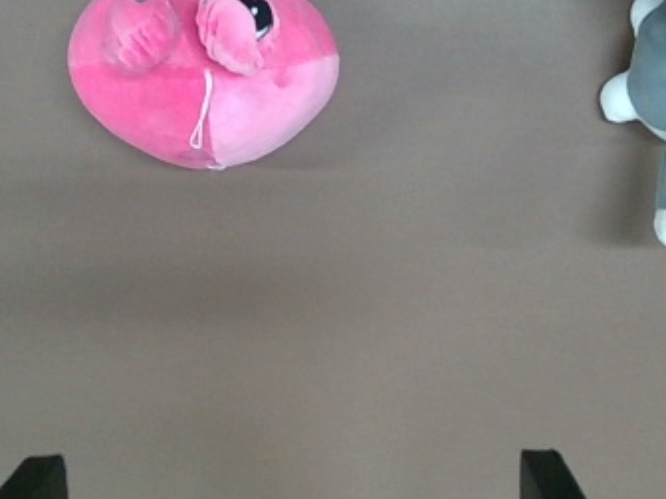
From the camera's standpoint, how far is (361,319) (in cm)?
67.6

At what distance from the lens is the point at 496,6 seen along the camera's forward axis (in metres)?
0.602

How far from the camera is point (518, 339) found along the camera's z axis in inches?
26.72

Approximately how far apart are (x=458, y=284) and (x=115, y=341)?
30.4cm

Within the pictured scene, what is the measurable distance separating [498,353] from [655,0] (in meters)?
0.321

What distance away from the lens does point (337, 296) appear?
671mm

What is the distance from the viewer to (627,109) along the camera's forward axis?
59.6 centimetres

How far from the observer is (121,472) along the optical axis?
2.364ft

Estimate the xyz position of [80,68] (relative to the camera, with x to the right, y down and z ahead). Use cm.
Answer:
(-17.3, -12.5, 52.0)

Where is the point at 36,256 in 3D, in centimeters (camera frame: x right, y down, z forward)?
(-25.5, 0.5, 66.6)

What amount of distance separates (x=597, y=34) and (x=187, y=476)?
0.528m

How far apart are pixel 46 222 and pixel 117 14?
0.285 meters

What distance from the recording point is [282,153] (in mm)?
638

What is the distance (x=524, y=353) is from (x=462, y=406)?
73 millimetres

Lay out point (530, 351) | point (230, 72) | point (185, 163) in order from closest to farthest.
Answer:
point (230, 72) < point (185, 163) < point (530, 351)

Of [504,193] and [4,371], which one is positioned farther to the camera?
[4,371]

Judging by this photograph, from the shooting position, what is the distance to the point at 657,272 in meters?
0.659

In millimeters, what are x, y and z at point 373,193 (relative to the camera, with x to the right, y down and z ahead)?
(34, -48, 646)

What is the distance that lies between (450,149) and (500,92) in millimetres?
62

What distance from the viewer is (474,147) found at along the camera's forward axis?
63.3 centimetres

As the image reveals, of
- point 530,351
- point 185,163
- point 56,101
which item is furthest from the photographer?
point 530,351

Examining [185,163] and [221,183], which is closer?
[185,163]

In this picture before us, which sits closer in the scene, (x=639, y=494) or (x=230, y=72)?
(x=230, y=72)
